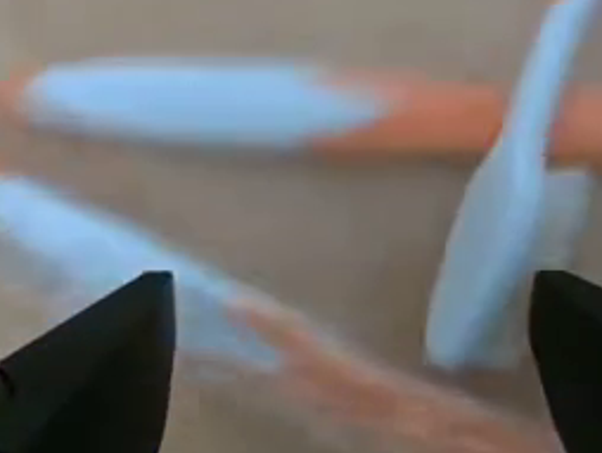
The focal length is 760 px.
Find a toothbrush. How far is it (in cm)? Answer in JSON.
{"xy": [62, 247], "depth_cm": 12.5}
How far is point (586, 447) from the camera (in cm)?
8.8
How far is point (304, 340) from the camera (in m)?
0.12
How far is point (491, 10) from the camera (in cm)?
11.6
